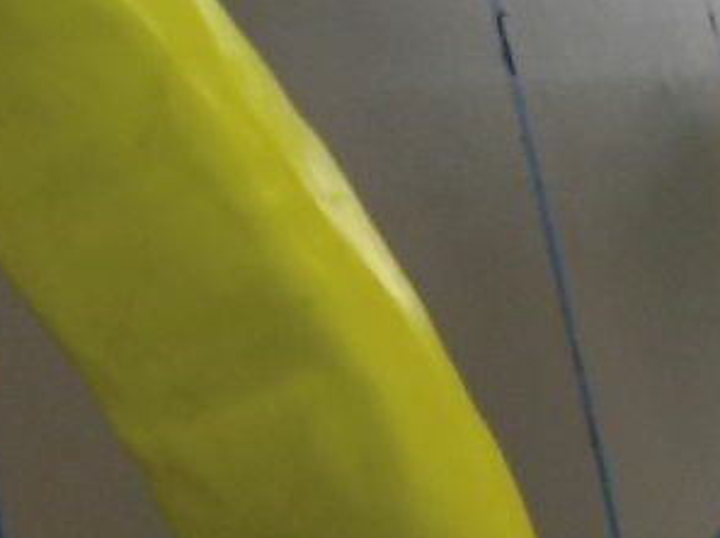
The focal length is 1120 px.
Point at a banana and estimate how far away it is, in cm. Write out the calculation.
Location: (127, 156)
Opposite edges: (61, 340), (339, 172)
Size in pixels = sqrt((339 - 61)^2 + (340 - 172)^2) = 325 px
Actual size ≈ 3.9 cm
Depth = focal length * actual size / size in pixels = 1120 * 3.9 / 325 = 13.4 cm
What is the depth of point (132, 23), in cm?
12.6
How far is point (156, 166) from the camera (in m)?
0.124
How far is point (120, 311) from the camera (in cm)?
12.8
